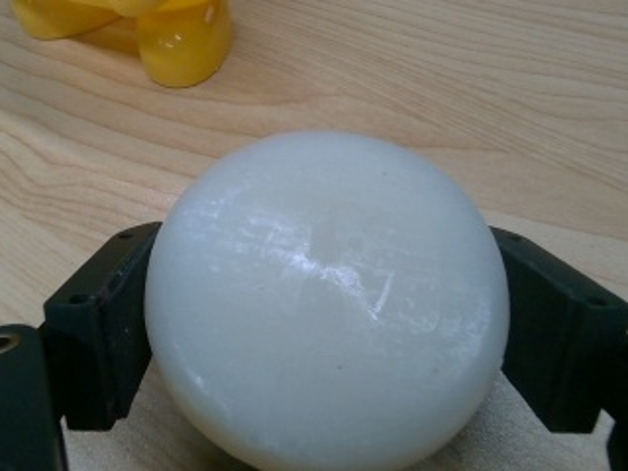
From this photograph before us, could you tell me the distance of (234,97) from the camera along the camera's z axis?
14.2 centimetres

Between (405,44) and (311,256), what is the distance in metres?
0.12

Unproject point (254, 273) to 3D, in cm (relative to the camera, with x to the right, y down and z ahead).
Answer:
(-1.0, 0.6, 6.8)

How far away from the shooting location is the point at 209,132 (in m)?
0.13

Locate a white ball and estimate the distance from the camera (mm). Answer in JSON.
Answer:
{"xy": [324, 295], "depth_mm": 67}

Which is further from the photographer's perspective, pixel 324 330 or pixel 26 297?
pixel 26 297

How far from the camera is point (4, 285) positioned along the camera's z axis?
0.348 feet

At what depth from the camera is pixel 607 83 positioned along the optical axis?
0.493 feet

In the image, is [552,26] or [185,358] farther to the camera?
[552,26]

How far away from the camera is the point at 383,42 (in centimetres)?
15.8

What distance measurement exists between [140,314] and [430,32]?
14.5cm

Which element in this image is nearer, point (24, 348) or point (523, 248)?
point (24, 348)

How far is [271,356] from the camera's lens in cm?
6.4

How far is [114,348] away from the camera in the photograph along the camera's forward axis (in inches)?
2.65

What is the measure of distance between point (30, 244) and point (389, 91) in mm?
121

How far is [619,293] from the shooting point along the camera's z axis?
113 millimetres

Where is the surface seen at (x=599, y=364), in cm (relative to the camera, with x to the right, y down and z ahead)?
(4.5, 2.0, 7.1)
